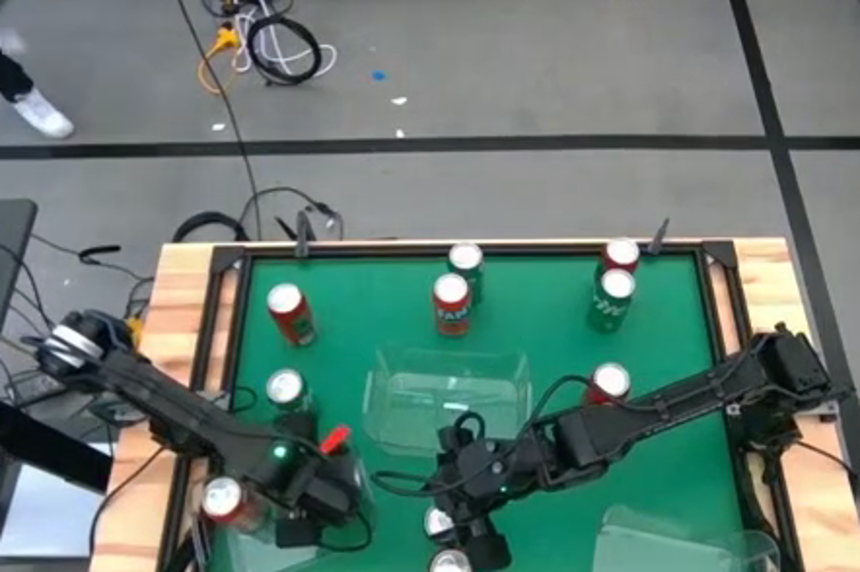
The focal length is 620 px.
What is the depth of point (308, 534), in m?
0.843
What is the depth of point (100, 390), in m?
0.665
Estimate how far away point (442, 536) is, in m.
0.785
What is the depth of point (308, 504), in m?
0.752
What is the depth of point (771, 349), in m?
0.691
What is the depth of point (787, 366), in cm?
67.8
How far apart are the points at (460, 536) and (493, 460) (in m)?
0.153
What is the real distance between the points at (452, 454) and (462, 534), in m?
0.098
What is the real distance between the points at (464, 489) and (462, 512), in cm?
3.0
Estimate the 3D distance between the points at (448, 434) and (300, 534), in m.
0.254
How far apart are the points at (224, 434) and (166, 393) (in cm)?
7.5
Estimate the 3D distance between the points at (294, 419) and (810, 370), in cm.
66.1
